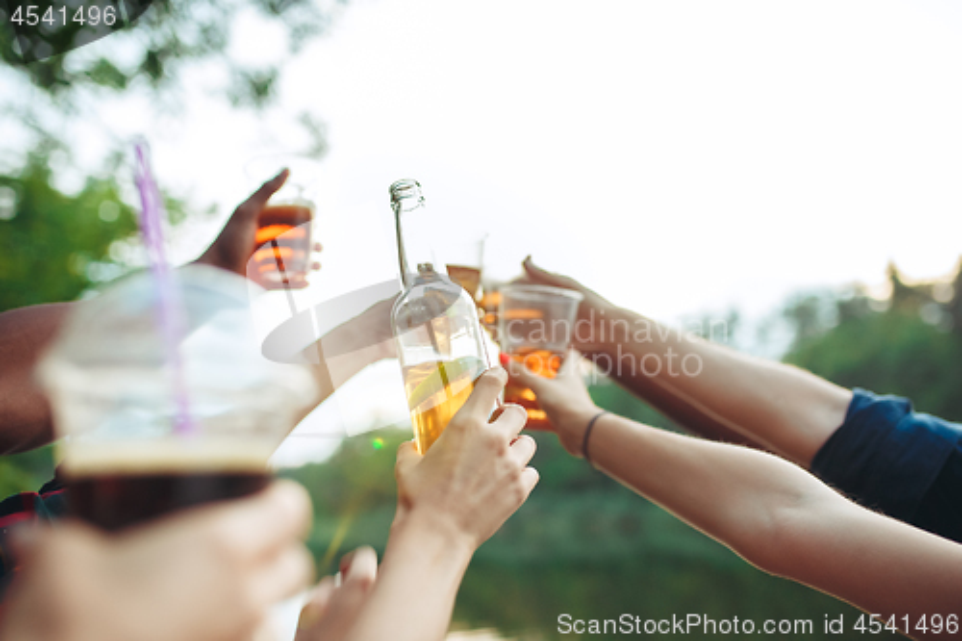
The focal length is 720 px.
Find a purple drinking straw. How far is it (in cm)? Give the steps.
Position in the image: (166, 283)
Edge pixels: (139, 141), (189, 434)
Size in the image = sqrt((189 - 139)^2 + (434 - 141)^2) = 297 px
Actual size: about 13.5 cm
Distance = focal length * actual size / size in the image = 720 * 13.5 / 297 = 32.7 cm
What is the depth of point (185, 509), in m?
0.301
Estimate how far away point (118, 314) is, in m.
0.319
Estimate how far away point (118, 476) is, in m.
0.299
